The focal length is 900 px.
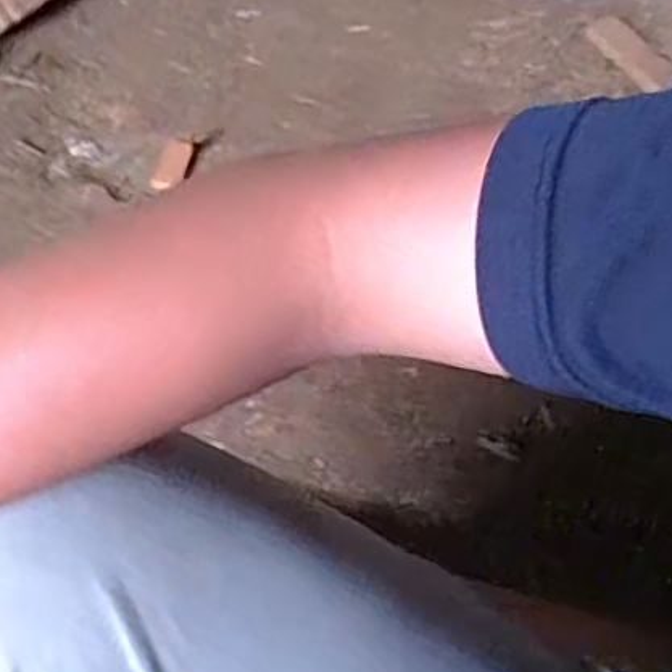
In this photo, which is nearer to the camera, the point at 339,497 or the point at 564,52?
the point at 339,497

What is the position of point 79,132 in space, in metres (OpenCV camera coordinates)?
(-0.343, -0.271, 1.199)

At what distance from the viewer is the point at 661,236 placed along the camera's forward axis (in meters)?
0.263

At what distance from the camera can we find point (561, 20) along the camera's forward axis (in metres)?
1.307

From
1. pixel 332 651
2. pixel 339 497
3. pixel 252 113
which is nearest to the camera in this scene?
pixel 332 651

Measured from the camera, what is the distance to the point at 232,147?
117.8 cm

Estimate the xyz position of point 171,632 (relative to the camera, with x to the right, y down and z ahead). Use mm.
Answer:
(-61, 109, 327)

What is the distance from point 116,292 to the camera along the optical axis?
293mm

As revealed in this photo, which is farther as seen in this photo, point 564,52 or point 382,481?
point 564,52

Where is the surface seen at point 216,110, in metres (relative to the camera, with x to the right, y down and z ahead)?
(-0.162, -0.305, 1.220)

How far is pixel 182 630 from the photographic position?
0.329 metres

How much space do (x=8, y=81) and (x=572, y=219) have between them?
1.172 meters

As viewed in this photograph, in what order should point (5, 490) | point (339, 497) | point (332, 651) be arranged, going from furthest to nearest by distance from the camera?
point (339, 497) → point (332, 651) → point (5, 490)

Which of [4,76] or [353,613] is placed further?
[4,76]

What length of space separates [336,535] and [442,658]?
0.069 m

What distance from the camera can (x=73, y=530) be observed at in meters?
0.317

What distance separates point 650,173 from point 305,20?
119.2cm

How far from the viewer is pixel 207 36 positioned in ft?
4.401

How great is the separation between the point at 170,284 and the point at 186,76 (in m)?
1.055

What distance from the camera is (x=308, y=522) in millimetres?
391

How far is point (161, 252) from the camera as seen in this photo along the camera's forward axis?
297mm

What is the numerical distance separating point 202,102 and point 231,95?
0.134 ft
